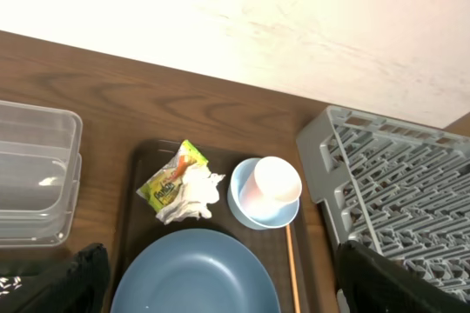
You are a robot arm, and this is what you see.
(1) how far ahead along the gripper direction is the wooden stick
Answer in mm. Leave out the unit.
Solution: 285
(2) In the direction the gripper is pointing, how far off is the large dark brown serving tray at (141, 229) in mm? Leave out the unit.
Solution: 233
(3) Are my fingertips within 500 millimetres of the white tissue? (Y/N)
Solution: Y
(4) Sideways move to line up with the wooden stick, please. Answer in mm. Leave out the unit. Positive means left.
Solution: -112
